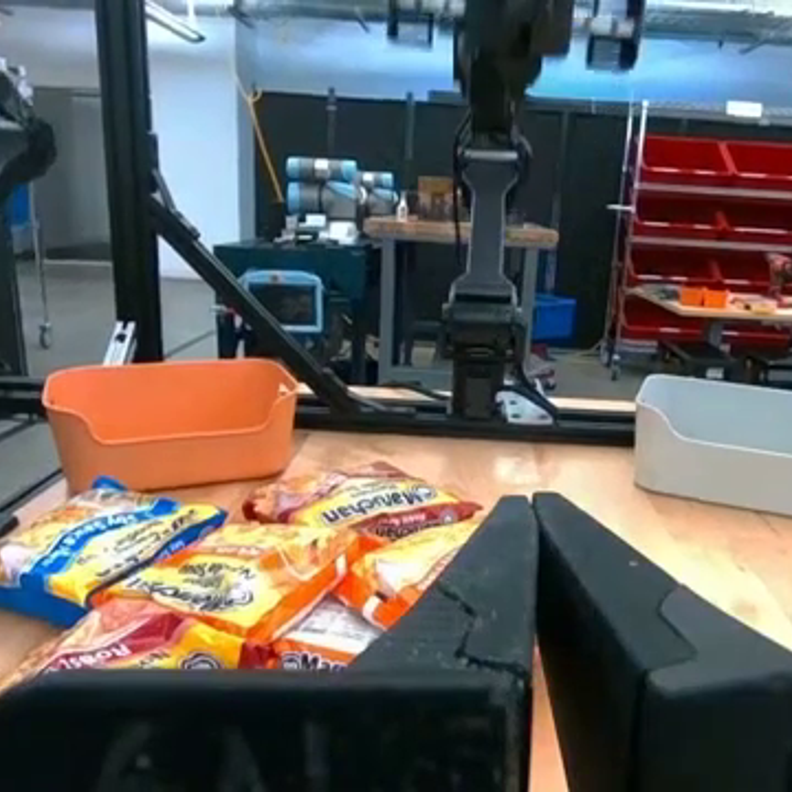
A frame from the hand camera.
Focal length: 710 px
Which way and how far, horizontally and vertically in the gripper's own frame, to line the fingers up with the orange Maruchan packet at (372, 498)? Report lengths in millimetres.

left: 70 mm / down: 189 mm

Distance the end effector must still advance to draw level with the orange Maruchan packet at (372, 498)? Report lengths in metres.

approx. 0.360 m

